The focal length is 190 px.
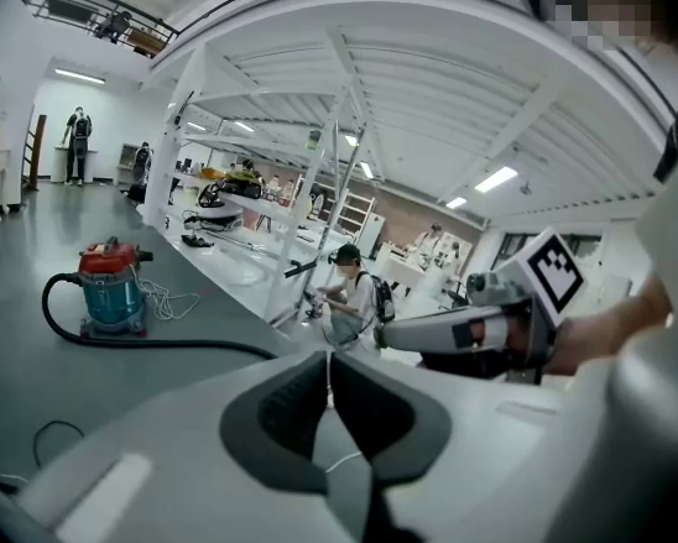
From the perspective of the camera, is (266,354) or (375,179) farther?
(375,179)

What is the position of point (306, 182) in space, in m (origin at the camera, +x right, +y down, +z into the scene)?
(-0.188, -0.521, 1.006)

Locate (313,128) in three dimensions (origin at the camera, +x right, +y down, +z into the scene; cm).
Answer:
(-23.1, -139.0, 150.4)

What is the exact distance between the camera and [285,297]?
6.201 ft

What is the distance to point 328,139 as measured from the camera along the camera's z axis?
93.1cm

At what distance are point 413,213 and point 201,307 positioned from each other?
5.50 m

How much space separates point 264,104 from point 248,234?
48.88 inches

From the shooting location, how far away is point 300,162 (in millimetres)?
1438

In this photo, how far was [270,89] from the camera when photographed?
94.4 cm

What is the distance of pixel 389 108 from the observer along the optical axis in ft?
7.09

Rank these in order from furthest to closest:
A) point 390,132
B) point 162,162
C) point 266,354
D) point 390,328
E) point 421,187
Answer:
point 421,187
point 390,132
point 162,162
point 266,354
point 390,328

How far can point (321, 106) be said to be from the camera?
109.0 cm

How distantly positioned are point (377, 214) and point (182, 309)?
5.24 m

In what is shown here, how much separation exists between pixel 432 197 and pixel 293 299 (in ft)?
16.36

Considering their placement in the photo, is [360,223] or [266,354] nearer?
[266,354]

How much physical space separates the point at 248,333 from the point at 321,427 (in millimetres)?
692

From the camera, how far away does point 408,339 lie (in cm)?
15.2

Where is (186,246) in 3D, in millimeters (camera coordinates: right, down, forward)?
(-1889, -284, 1883)

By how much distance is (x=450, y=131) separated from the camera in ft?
6.91

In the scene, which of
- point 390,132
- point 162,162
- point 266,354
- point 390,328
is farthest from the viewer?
point 390,132

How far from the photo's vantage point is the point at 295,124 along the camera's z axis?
1.53 metres

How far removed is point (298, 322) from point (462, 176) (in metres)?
4.23
